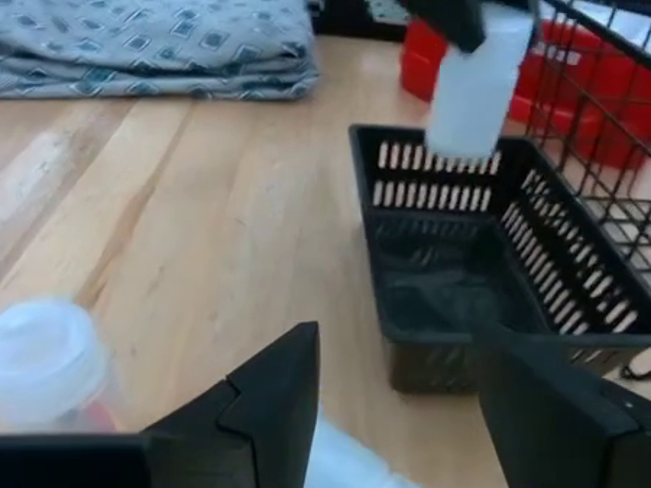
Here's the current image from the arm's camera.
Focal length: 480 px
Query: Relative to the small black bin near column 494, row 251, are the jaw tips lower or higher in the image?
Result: lower
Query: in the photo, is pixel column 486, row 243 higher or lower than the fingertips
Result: higher
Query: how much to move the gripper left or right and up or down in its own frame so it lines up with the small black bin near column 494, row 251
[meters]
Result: right by 0.075 meters, down by 0.038 meters
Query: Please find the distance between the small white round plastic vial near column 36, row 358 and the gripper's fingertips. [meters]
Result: 0.099 meters
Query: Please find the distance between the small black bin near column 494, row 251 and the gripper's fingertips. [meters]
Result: 0.191 meters
